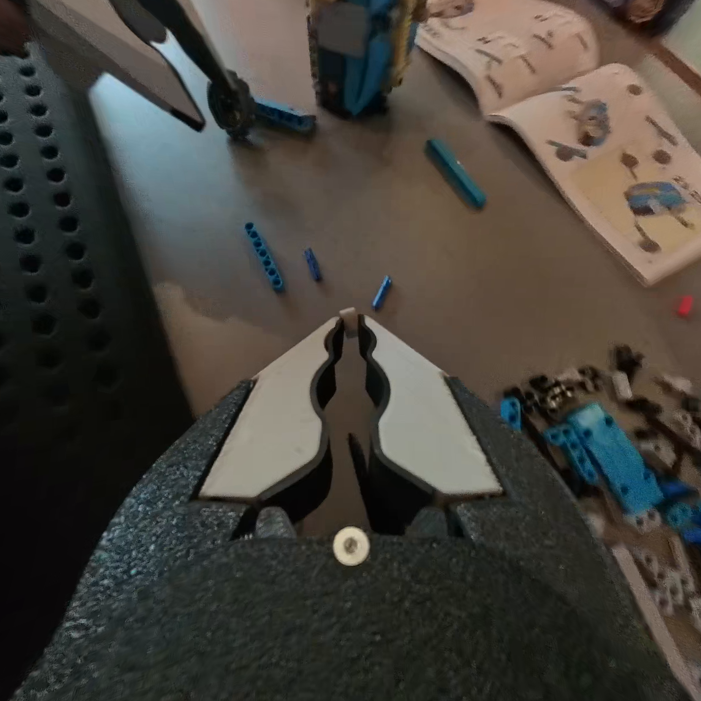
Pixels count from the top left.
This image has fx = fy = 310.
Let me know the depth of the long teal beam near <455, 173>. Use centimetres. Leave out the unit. 23.2
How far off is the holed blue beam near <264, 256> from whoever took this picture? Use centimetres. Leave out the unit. 21.0
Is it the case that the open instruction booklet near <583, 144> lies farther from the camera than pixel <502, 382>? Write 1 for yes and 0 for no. 1
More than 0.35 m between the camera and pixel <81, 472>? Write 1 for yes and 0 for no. 0
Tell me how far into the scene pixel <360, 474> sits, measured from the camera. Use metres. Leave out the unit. 0.170
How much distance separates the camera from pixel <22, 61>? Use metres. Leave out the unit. 0.233
